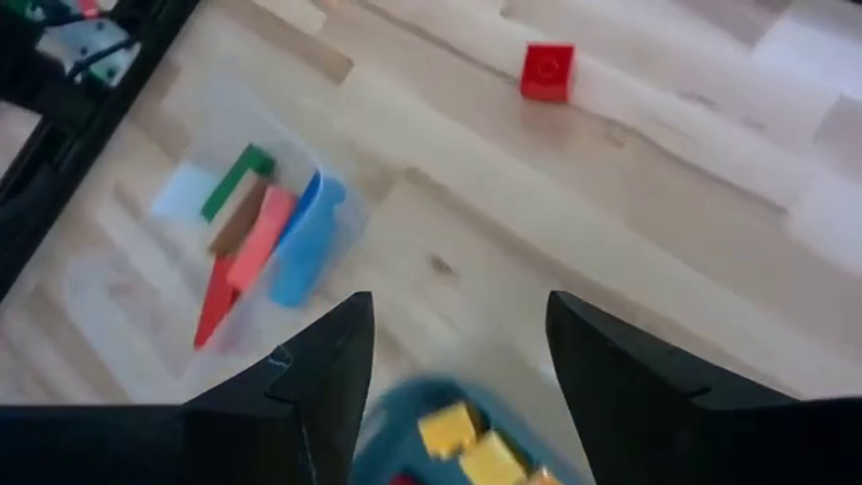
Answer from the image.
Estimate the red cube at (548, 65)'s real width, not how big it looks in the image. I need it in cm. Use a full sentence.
To grasp the red cube at (548, 65), the gripper must open about 3.3 cm.
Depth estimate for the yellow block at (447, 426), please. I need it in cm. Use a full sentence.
From the lens, the yellow block at (447, 426) is about 26.0 cm away.
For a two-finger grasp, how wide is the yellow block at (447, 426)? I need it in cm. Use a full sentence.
Width-wise, the yellow block at (447, 426) comes in at 3.5 cm.
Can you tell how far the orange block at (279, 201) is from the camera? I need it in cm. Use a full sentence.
From the viewpoint of this photo, the orange block at (279, 201) is 32.9 cm away.
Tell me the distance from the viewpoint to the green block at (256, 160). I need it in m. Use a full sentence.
The depth of the green block at (256, 160) is 0.355 m.
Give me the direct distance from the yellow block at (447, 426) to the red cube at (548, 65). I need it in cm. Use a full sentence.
In the real scene, the yellow block at (447, 426) and the red cube at (548, 65) are separated by 24.0 cm, point to point.
